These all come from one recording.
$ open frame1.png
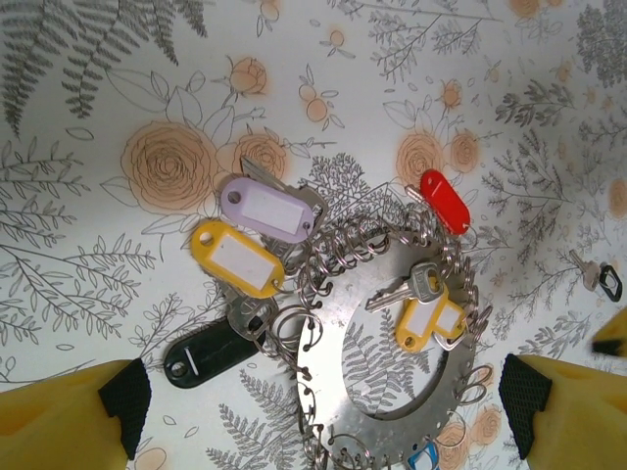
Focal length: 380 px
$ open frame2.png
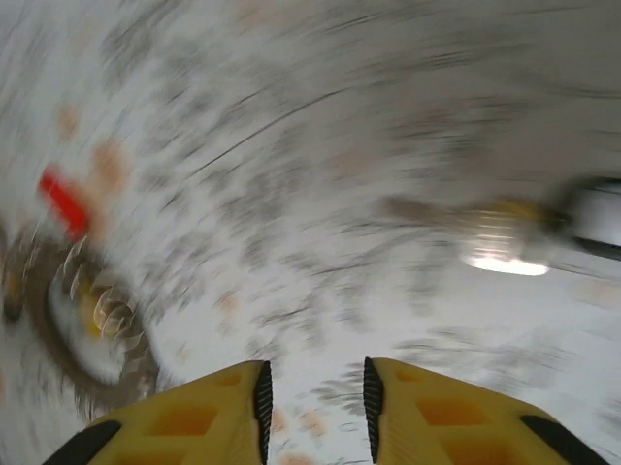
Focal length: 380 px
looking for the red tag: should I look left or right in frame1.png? right
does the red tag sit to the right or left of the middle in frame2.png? left
